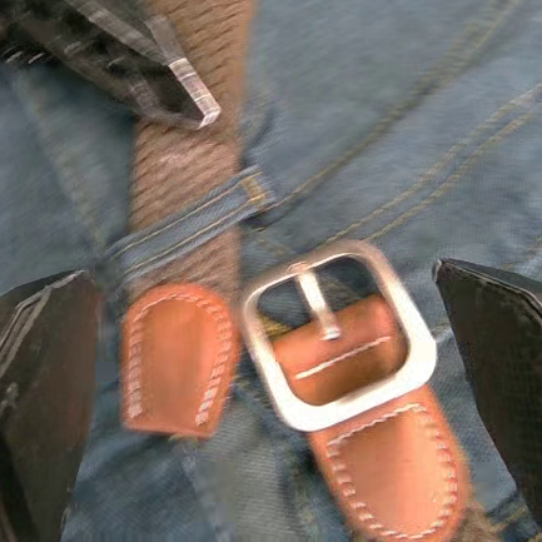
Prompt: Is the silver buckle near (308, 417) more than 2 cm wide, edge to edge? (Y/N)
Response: Y

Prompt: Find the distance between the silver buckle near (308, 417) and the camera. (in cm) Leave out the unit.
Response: 12.1

